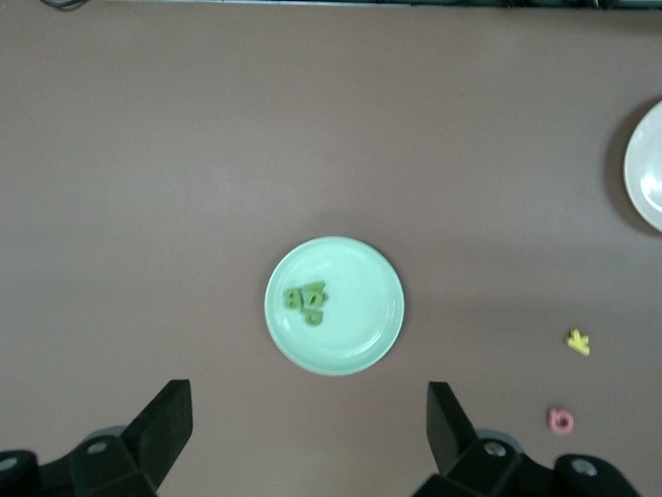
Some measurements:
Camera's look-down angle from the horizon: 84 deg
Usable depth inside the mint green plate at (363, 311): 2.1 cm
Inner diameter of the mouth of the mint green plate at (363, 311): 18.9 cm
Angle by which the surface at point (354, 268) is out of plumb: 86 deg
